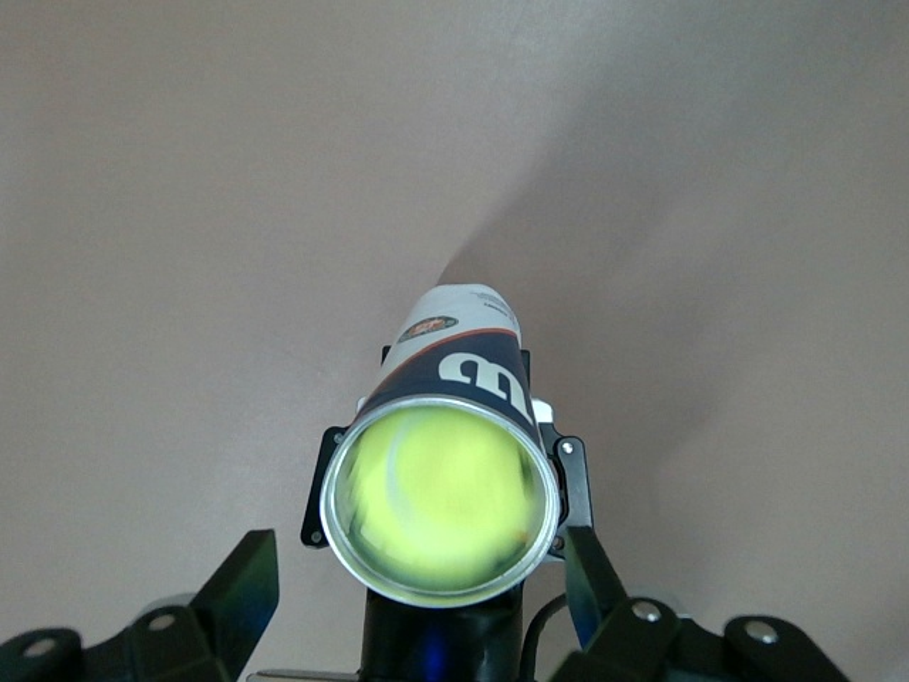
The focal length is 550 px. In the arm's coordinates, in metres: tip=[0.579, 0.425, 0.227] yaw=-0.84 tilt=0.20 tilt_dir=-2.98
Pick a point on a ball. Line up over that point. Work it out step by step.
Ball: at (439, 499)
Going straight down, the gripper lands at: (423, 535)
Offset right in the image ≈ 0.004 m
Offset up in the image ≈ 0.011 m
Image right, in the arm's axes = (cos(yaw), sin(yaw)) = (cos(-0.84), sin(-0.84)) = (0.667, -0.745)
Image up, in the arm's axes = (-sin(yaw), cos(yaw)) = (0.745, 0.667)
Move = offset right * image right + offset up * image up = 0.004 * (0.667, -0.745) + 0.011 * (0.745, 0.667) = (0.011, 0.004) m
Target = tip + move = (0.579, 0.425) + (0.011, 0.004) = (0.590, 0.429) m
Length of the move = sqrt(0.011^2 + 0.004^2) = 0.012 m
Lined up before the move (within 0.02 m)? 0.012 < 0.02, so yes
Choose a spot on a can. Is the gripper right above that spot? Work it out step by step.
Can: at (469, 364)
Going straight down, the gripper lands at: (423, 535)
Offset right in the image ≈ 0.013 m
Offset up in the image ≈ 0.047 m
Image right, in the arm's axes = (cos(yaw), sin(yaw)) = (cos(-0.84), sin(-0.84)) = (0.667, -0.745)
Image up, in the arm's axes = (-sin(yaw), cos(yaw)) = (0.745, 0.667)
Move = offset right * image right + offset up * image up = 0.013 * (0.667, -0.745) + 0.047 * (0.745, 0.667) = (0.044, 0.022) m
Target = tip + move = (0.579, 0.425) + (0.044, 0.022) = (0.623, 0.447) m
Length of the move = sqrt(0.044^2 + 0.022^2) = 0.049 m
Lined up (within 0.02 m)? 0.049 >= 0.02, so no
